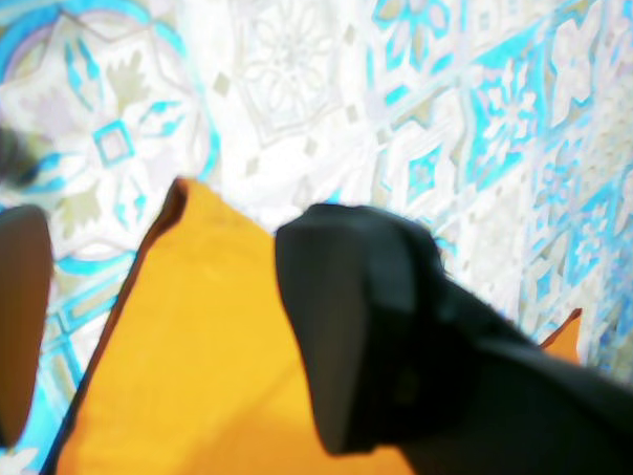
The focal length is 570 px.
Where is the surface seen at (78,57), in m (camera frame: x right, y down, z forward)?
(-0.071, -0.054, 0.164)

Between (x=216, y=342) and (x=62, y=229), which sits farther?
(x=216, y=342)

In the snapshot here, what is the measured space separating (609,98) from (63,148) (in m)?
0.472

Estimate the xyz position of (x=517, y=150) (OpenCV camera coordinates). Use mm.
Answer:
(124, -55, 406)

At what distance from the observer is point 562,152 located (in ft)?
1.529

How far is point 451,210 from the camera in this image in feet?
1.175

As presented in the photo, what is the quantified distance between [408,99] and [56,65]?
18.5cm

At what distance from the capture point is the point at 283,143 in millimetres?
238

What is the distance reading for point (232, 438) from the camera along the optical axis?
256 millimetres

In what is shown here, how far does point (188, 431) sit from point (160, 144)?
0.401 feet

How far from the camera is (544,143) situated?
17.12 inches

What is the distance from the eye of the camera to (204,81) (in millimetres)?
202

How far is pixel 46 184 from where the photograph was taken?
16.2 cm

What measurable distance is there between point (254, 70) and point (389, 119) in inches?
3.62

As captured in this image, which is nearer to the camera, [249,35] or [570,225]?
[249,35]

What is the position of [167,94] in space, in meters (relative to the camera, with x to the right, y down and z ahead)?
(-0.051, -0.048, 0.191)

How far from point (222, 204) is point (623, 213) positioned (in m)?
0.514

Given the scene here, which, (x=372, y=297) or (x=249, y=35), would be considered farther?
(x=249, y=35)

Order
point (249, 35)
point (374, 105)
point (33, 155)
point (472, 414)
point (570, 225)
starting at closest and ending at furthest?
point (472, 414), point (33, 155), point (249, 35), point (374, 105), point (570, 225)

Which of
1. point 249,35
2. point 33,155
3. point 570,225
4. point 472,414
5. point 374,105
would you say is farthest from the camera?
point 570,225

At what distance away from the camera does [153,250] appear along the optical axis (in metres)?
0.198

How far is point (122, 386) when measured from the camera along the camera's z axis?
201 millimetres

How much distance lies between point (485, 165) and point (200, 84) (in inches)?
8.88
